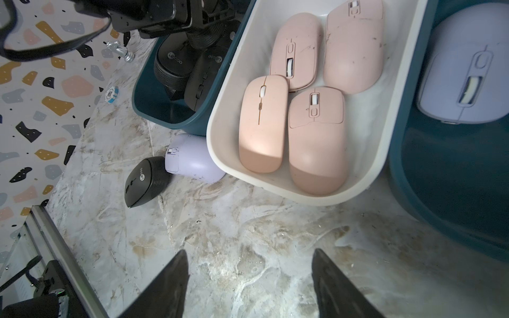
**Question:** Looking at the image, how far left or right of the fingertips is the white bin at pixel column 372, row 107?
**Answer:** Roughly 12.6cm to the right.

**Question:** which way to nudge the arm for the dark teal plastic bin at pixel column 448, row 161, left or right
**Answer:** I'm going with right.

**Question:** Is the black mouse at pixel column 204, row 74 leftward or rightward of the gripper?
**Answer:** Hmm, left.

**Question:** Robot, how far forward along the gripper's pointing direction is the dark teal plastic bin at pixel column 448, row 161 from your fingertips?
**Answer:** Close to 7.4cm.

**Question:** what depth is the white bin at pixel column 372, row 107 at
**Answer:** The depth is 18.7cm.

**Question:** Is it an upward or downward move in the gripper's image to point at the dark teal plastic bin at pixel column 448, row 161?
**Answer:** Go up to aim at the dark teal plastic bin at pixel column 448, row 161.

